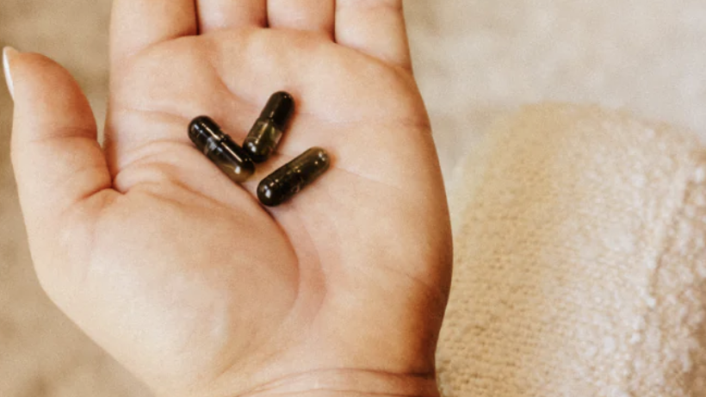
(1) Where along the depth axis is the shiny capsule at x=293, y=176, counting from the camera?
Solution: roughly 31.7 cm
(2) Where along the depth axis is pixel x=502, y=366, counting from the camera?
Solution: roughly 31.5 cm
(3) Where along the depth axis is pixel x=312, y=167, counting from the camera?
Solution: roughly 32.1 cm
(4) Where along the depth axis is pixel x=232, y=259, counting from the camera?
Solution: roughly 29.6 cm
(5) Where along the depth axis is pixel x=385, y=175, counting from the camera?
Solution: roughly 31.8 cm
